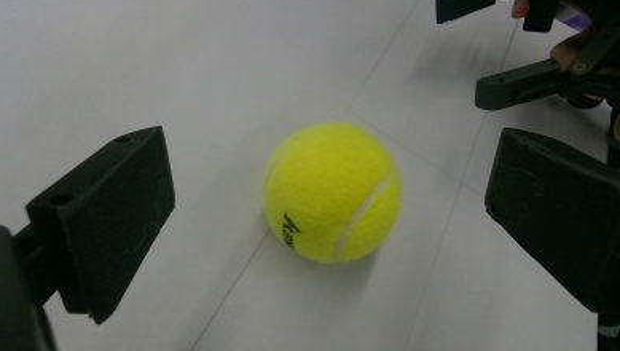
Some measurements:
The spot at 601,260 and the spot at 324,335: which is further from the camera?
The spot at 324,335
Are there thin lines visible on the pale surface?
Yes, there are
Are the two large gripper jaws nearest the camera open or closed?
Open
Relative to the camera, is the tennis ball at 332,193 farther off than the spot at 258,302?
No
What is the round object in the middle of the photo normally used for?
It is normally hit back and forth with rackets in a game of tennis.
